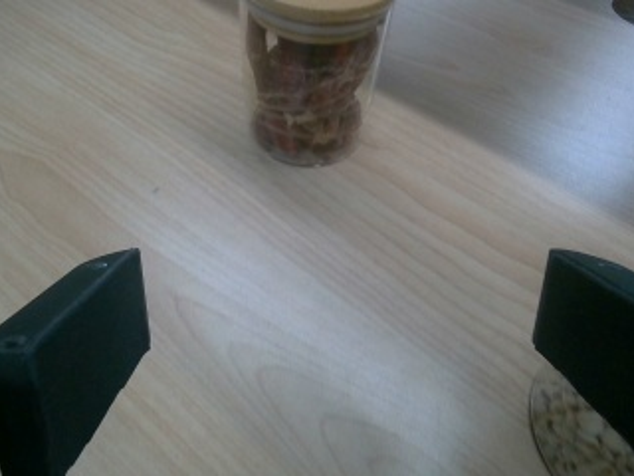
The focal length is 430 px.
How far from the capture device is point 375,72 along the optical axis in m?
0.197

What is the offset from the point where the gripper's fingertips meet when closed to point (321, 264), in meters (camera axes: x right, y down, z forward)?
(-0.003, 0.003, 0.079)

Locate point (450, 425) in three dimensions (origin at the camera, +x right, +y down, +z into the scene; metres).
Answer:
(0.050, 0.070, 0.160)

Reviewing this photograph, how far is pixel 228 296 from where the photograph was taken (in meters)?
0.180

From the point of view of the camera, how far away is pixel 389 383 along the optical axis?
167mm

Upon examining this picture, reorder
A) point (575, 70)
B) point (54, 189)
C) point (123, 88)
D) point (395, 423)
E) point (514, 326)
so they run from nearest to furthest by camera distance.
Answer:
point (395, 423), point (514, 326), point (54, 189), point (123, 88), point (575, 70)

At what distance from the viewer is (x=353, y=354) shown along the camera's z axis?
6.78 inches

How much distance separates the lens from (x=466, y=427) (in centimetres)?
16.0

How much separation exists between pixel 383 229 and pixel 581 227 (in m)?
0.097

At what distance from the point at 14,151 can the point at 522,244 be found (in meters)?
0.253

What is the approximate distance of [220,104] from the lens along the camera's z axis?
0.238m

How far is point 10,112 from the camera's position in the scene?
0.742 feet

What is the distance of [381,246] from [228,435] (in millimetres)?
101

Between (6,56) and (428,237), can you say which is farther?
(6,56)

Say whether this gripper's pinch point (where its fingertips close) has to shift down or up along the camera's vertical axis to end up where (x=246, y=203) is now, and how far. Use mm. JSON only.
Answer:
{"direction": "up", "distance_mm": 25}

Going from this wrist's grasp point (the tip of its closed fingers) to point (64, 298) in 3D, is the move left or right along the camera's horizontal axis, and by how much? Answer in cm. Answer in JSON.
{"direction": "left", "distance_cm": 4.5}

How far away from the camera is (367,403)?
0.162 metres

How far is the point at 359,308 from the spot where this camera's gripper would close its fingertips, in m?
0.074

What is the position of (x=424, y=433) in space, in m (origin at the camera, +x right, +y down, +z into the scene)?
(0.040, 0.072, 0.158)

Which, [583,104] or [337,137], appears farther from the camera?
[583,104]

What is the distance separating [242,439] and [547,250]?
0.517 ft

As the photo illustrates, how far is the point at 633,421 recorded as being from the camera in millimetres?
72

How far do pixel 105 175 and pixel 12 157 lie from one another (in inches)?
1.97

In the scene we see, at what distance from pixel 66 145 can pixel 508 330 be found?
0.748 ft

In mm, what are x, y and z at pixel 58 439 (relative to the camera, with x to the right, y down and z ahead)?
(-37, 29, 60)

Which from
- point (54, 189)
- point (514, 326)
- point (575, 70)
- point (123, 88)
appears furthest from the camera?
point (575, 70)
